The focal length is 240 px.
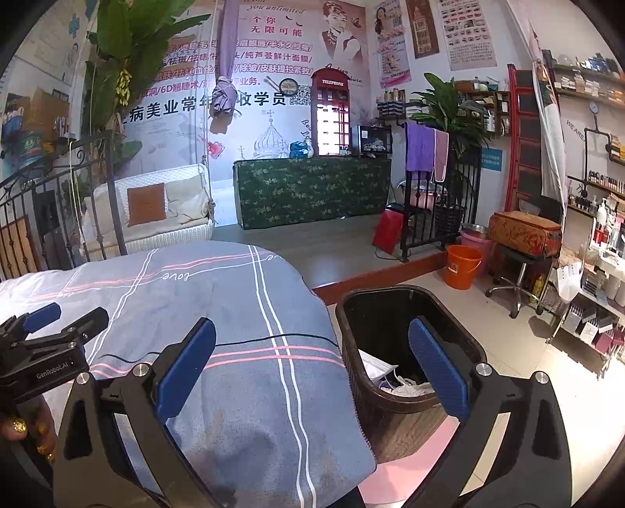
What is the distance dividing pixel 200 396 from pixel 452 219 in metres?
2.180

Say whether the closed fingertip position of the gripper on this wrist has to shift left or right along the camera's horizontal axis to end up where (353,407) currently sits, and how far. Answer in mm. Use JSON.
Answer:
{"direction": "right", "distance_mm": 40}

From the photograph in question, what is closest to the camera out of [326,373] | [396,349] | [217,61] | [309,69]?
[326,373]

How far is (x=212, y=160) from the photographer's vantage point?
2.402 meters

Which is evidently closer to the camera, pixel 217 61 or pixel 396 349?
pixel 396 349

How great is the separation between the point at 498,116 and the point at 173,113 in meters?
3.218

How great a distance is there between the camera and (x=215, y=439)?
0.153 metres

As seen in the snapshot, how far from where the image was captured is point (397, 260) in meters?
1.677

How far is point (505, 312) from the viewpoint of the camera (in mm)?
1173

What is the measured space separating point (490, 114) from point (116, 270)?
2.553 m

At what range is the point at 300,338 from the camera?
286mm

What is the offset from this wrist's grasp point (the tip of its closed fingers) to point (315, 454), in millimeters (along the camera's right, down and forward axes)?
(0, 136, 25)

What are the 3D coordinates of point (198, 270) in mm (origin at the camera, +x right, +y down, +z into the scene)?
(-257, 36, 490)

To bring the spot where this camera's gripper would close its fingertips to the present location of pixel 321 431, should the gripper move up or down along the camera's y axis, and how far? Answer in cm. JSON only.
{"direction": "down", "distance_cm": 12.6}

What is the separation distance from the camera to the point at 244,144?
98.12 inches

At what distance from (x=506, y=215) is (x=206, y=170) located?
7.421 feet

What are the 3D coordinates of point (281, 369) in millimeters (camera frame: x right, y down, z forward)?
(-36, 126, 239)

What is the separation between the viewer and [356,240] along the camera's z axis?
82.08 inches

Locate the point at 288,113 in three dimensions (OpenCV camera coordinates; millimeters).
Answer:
(-310, -1699, 2549)

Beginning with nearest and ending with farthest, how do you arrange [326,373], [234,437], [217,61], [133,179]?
[234,437]
[326,373]
[133,179]
[217,61]

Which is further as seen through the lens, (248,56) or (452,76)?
(248,56)

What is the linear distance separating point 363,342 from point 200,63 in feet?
10.093

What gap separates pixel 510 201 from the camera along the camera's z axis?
1402 mm

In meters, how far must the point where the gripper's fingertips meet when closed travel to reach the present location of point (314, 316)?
0.212

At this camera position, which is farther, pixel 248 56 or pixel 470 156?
pixel 248 56

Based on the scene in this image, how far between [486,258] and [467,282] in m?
0.354

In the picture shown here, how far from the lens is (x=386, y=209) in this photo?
1.891m
